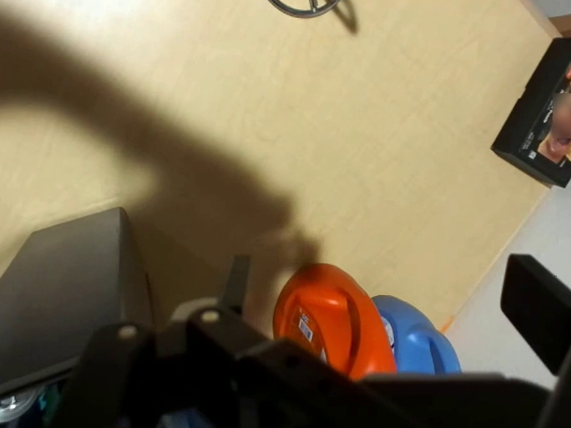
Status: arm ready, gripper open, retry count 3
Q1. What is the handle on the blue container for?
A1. It gives a grip for lifting and carrying the container.

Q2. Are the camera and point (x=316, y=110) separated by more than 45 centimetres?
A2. yes

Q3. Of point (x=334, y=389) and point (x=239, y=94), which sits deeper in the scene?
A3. It would be point (x=239, y=94).

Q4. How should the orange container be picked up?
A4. By its handle, keeping it upright.

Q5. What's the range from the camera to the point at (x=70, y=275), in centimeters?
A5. The point at (x=70, y=275) sits about 43 centimetres away.

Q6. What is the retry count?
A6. 3 retries

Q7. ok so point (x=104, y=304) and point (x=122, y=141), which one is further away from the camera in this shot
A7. Point (x=122, y=141) is further away.

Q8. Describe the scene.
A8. A pale wood-look surface is seen from above, with a dark shadow falling across it. Orange and blue plastic containers with handles stand near the bottom, and a black box with a picture on it is at the right. A grey boxy object is at the lower left, and dark gripper parts fill the bottom edge.

